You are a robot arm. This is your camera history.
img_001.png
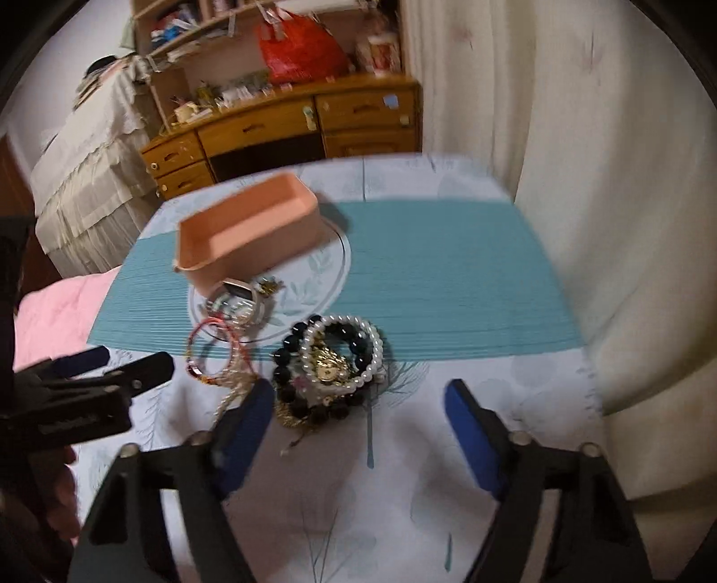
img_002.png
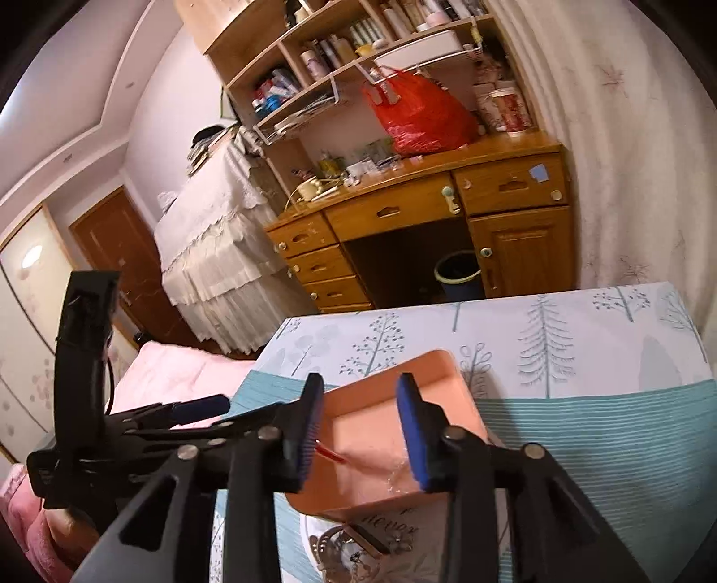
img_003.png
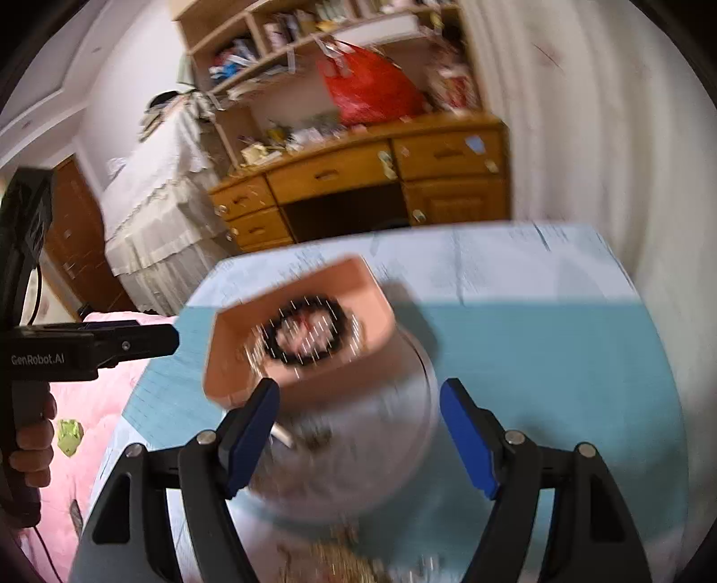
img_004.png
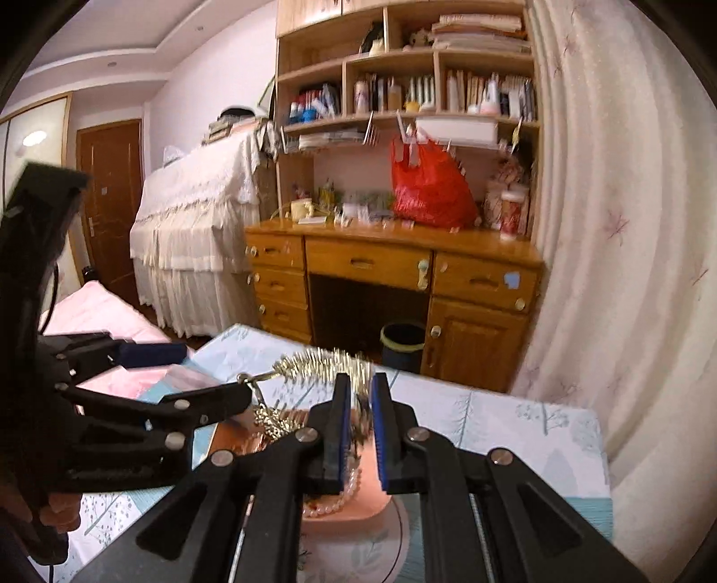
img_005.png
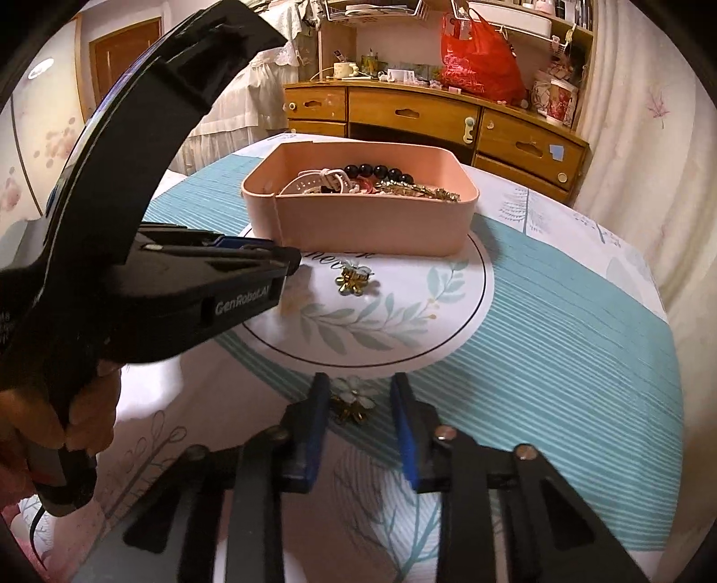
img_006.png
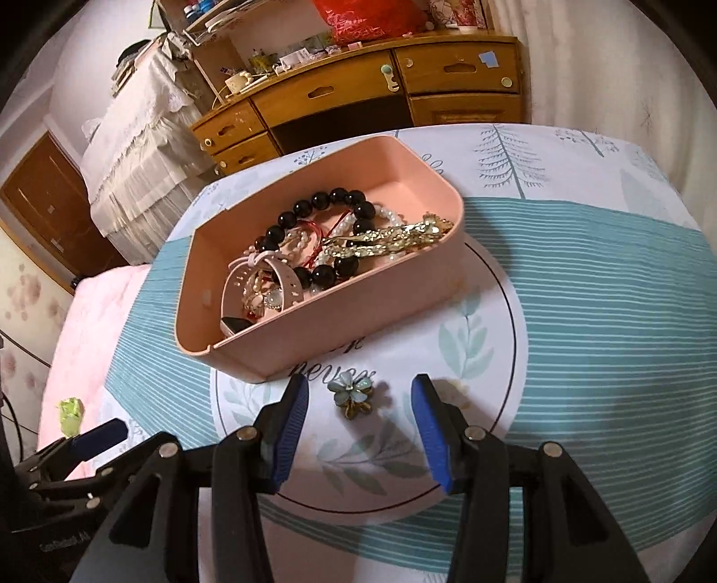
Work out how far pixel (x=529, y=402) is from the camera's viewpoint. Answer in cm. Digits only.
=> 10.6
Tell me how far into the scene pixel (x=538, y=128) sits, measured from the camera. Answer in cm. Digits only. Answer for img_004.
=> 66.4
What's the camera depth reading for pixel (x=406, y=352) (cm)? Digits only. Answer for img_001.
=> 22.3
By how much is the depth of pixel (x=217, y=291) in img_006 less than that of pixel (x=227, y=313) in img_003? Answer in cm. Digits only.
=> 9.2
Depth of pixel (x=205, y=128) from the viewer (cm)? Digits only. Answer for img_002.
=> 118.3
